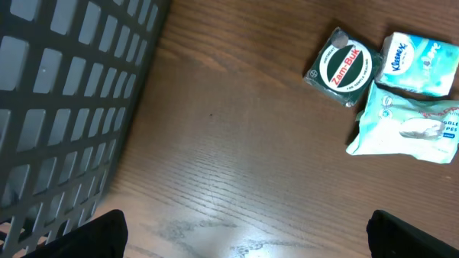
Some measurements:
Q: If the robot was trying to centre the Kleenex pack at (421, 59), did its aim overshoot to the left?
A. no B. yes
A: B. yes
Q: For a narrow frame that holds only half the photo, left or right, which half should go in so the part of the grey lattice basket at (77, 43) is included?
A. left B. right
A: A. left
